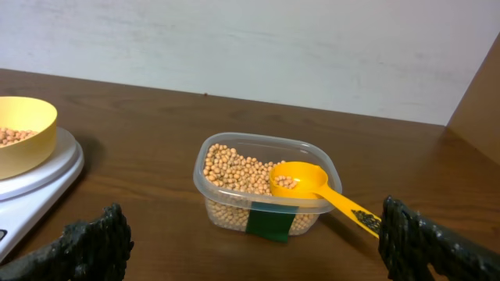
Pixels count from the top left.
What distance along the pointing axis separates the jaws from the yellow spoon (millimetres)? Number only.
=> 109
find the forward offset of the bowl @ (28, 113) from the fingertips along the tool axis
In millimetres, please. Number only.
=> 218
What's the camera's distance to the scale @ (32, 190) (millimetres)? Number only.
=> 266
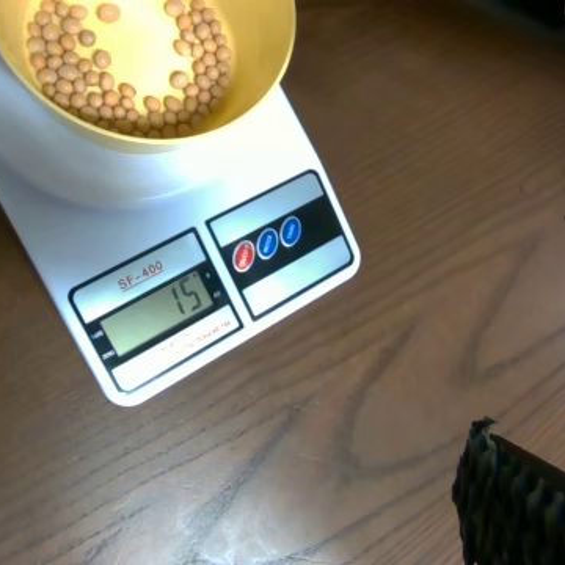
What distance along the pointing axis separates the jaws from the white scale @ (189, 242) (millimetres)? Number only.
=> 157
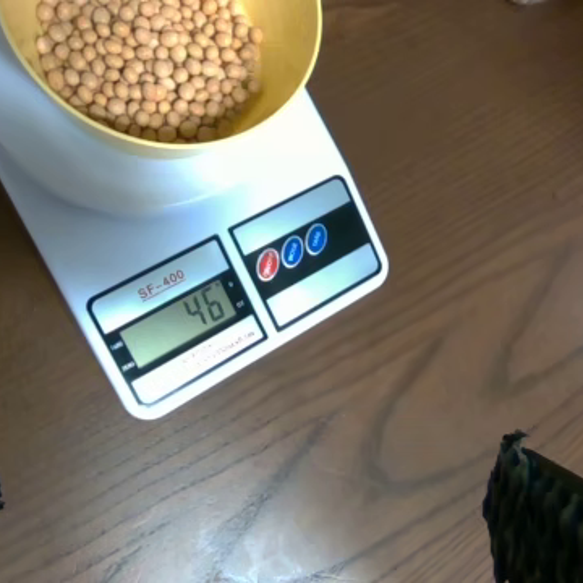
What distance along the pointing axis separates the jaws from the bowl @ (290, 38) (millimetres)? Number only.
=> 171
